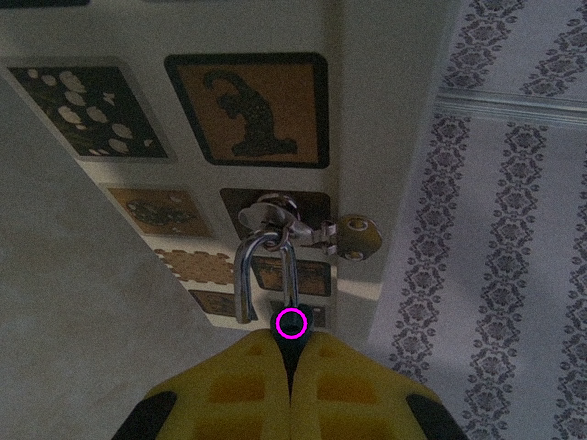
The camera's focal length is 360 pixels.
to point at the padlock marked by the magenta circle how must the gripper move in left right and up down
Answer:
right 0.0 centimetres, then up 1.0 centimetres
